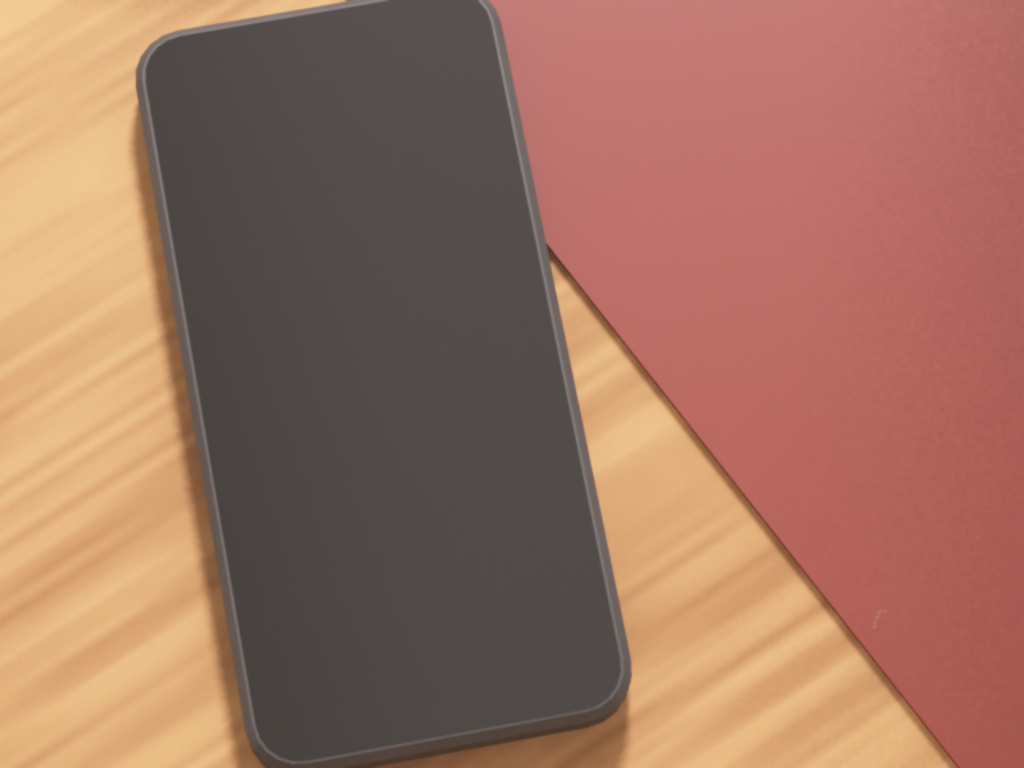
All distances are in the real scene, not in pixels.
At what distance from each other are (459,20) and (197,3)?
0.051 meters

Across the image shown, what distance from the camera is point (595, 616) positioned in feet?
2.107

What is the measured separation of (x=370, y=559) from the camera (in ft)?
2.116

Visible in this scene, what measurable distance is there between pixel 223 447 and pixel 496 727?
7.1 cm

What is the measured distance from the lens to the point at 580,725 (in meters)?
0.640

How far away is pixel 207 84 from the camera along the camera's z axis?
0.672 m

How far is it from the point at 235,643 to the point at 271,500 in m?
0.027

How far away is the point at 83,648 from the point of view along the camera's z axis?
0.650 meters

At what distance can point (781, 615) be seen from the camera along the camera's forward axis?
653mm

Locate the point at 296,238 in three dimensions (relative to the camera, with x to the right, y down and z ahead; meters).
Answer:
(-0.039, -0.027, 0.663)

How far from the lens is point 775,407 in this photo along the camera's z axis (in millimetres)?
663

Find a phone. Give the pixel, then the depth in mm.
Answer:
(379, 384), 655 mm

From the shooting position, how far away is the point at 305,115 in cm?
67.0

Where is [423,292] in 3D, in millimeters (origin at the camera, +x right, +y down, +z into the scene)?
(-16, -17, 660)

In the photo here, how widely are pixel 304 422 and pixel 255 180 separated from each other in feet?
0.156
